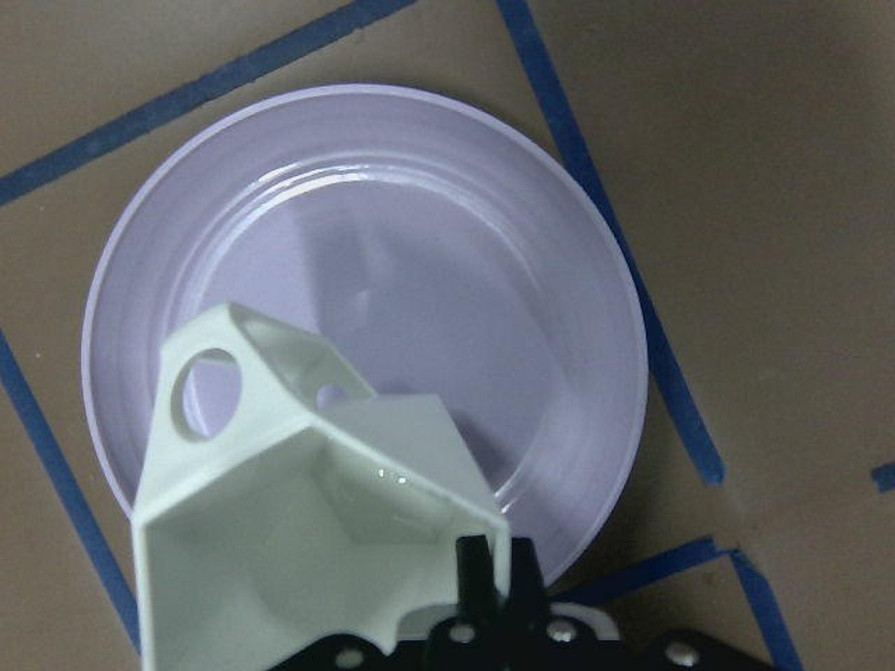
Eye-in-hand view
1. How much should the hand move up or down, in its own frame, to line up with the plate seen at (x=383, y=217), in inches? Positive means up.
3.7
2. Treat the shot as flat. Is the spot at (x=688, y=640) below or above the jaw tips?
below
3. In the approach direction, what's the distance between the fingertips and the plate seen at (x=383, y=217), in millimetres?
93
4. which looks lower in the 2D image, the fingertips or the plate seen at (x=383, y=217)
the fingertips
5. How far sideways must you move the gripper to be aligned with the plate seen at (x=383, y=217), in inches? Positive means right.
-1.5
